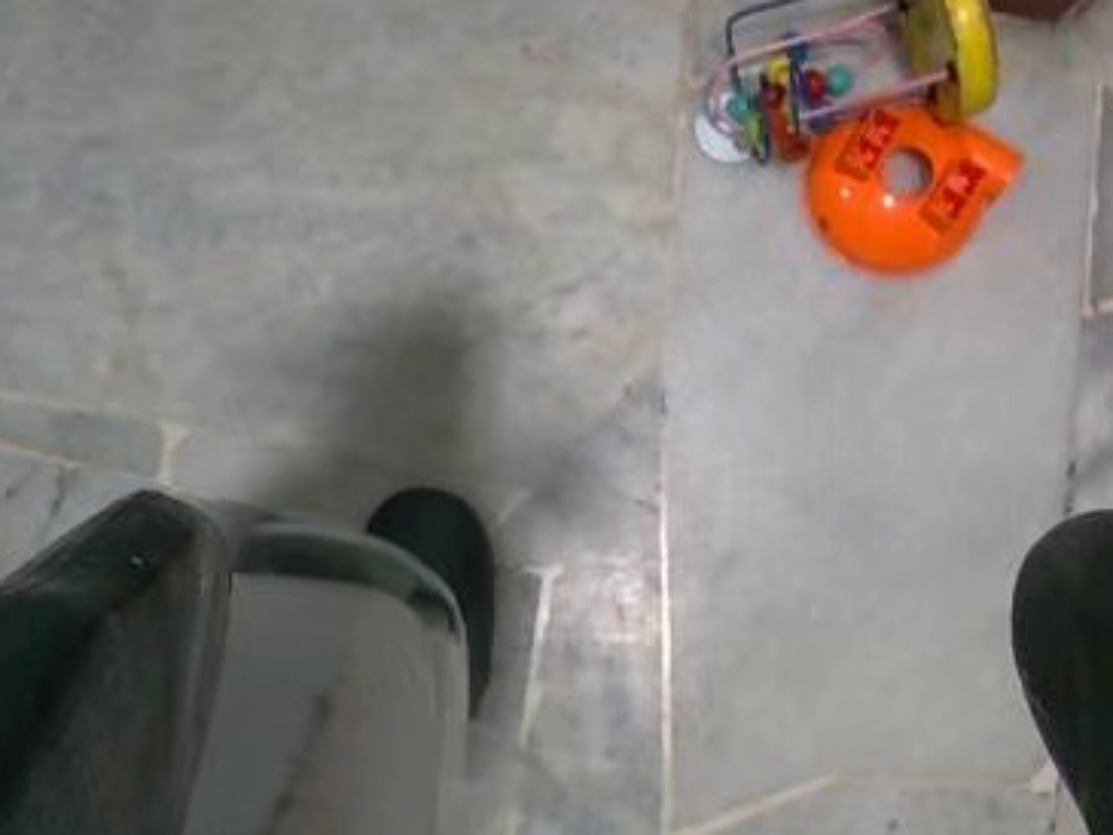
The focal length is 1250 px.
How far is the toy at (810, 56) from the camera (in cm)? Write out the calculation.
True span ~ 14.1 cm
Edge pixels: (705, 82), (986, 13)
Span in pixels = sqrt((986 - 705)**2 + (82 - 13)**2) = 289 px
Distance from the camera = focal length * true span / span in pixels = 1250 * 14.1 / 289 = 61.0 cm
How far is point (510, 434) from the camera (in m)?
0.636
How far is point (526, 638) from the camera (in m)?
0.632
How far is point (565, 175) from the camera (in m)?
0.634
